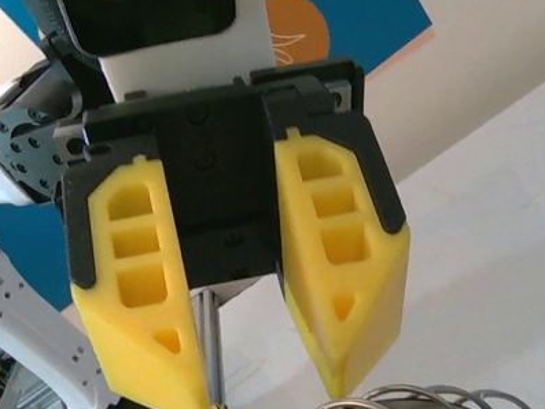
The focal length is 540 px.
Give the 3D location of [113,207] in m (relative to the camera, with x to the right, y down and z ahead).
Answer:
(-0.040, 0.001, 0.131)

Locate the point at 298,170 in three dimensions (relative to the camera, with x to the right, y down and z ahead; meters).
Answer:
(0.006, -0.008, 0.137)

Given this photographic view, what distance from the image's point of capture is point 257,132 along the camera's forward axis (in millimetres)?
159

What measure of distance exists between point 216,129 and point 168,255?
49mm

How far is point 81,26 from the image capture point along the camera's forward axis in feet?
0.454

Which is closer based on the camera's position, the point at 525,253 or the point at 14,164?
the point at 14,164

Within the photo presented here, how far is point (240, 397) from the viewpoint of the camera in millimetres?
638

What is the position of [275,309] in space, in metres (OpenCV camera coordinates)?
(0.003, 0.143, 0.726)

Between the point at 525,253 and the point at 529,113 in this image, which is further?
the point at 529,113

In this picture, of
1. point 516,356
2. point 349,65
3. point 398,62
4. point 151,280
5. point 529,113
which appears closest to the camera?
point 151,280

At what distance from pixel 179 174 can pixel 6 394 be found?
114.4cm

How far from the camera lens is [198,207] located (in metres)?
0.169

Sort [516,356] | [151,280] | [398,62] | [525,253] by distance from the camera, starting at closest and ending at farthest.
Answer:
[151,280]
[516,356]
[525,253]
[398,62]

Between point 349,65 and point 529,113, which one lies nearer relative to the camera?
point 349,65

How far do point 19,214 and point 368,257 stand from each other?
76.4 cm

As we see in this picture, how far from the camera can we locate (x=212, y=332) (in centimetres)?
77.6

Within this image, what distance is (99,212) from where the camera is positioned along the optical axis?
0.128 meters

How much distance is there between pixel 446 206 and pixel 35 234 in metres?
0.585

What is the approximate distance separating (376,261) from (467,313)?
450mm

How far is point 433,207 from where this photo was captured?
2.232 feet

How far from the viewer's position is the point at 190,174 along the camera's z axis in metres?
0.162

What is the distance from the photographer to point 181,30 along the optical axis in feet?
0.481

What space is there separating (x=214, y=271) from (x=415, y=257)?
490 millimetres
